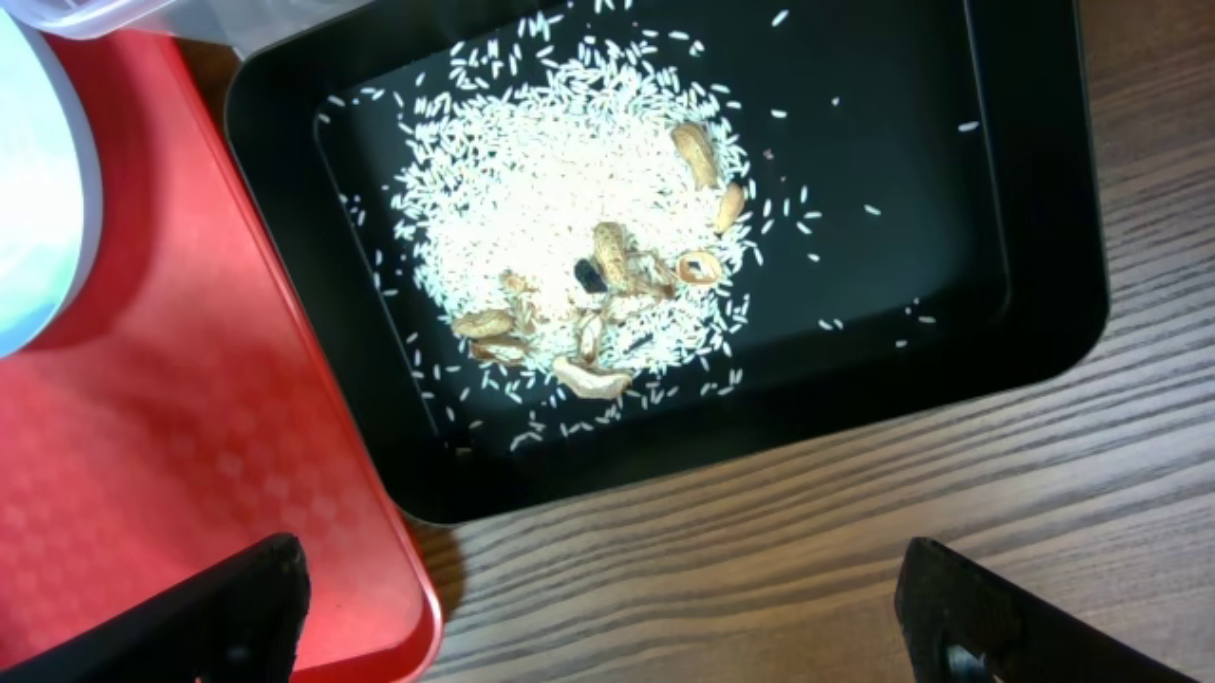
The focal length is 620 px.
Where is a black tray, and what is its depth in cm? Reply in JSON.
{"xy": [976, 257], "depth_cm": 23.6}
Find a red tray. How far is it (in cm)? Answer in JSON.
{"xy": [183, 448], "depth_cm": 29.5}
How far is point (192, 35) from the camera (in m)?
0.186
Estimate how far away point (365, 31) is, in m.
0.211
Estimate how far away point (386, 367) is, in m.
0.262
